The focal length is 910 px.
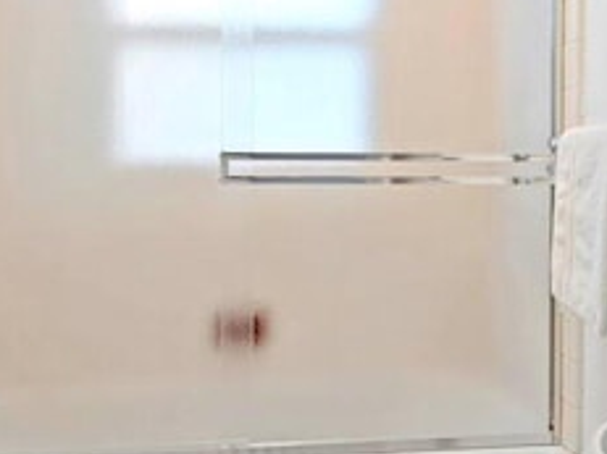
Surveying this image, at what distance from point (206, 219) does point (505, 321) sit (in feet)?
2.60

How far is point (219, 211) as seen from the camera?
2.19m

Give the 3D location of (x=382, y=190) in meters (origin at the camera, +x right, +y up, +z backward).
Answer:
(0.19, 0.09, -2.22)

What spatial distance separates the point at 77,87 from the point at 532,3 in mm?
1126

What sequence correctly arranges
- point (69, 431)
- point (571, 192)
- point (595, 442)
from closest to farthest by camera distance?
point (595, 442)
point (571, 192)
point (69, 431)

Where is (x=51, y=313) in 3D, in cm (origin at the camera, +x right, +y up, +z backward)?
(-58, -19, -218)

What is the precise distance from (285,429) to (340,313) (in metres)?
0.30

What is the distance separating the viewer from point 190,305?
220 centimetres

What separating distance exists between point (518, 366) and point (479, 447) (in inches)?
8.8

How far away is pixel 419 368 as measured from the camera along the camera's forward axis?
228 centimetres

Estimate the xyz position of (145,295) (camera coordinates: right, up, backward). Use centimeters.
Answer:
(-36, -16, -219)

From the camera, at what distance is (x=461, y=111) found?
7.27 ft

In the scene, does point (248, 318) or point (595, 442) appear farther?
point (248, 318)

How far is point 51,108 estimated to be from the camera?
2.13 metres

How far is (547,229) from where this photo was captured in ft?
7.44

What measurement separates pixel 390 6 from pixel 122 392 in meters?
1.12

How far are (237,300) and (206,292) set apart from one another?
8 cm

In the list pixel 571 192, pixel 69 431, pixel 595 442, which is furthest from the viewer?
pixel 69 431

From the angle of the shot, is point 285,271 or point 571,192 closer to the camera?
point 571,192

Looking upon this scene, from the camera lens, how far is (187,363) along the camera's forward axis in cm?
222

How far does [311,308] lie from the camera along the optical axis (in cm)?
224

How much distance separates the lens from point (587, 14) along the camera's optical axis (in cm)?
210

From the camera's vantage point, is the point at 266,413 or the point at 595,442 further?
the point at 266,413
